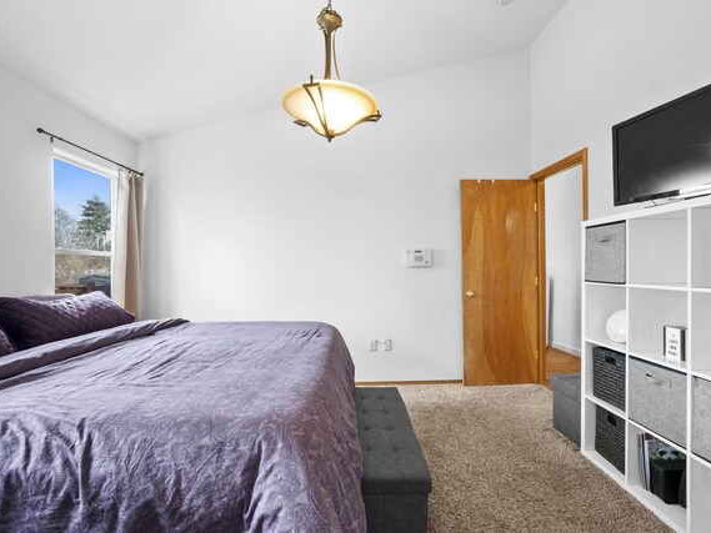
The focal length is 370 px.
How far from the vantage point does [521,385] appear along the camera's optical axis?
142 inches

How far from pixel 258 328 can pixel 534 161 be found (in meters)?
3.05

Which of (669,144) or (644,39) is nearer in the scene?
(669,144)

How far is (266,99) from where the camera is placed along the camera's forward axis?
3.63 meters

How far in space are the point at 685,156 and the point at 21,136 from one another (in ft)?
13.2

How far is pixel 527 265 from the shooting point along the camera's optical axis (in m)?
3.65

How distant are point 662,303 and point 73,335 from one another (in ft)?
10.7

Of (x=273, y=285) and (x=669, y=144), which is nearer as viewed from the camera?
(x=669, y=144)

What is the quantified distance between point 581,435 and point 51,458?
2623 millimetres

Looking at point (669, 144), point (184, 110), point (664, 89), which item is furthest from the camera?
point (184, 110)

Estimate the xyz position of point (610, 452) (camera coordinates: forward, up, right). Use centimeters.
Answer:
(210, -106, 146)

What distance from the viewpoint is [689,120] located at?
171cm

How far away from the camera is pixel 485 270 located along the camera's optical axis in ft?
12.0

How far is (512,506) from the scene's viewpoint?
179 centimetres

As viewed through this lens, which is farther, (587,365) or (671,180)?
(587,365)

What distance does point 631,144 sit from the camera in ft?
6.63

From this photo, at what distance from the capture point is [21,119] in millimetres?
2596

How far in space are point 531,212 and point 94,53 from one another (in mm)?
3818

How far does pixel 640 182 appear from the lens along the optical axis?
1980 mm

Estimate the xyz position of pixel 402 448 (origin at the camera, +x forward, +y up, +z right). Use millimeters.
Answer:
(1614, -800, 209)

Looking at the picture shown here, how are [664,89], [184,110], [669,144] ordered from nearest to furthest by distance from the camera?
[669,144], [664,89], [184,110]

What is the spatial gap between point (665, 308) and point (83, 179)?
4448mm

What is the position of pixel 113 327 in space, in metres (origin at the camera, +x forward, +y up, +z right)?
(2.41, -0.40, -1.59)
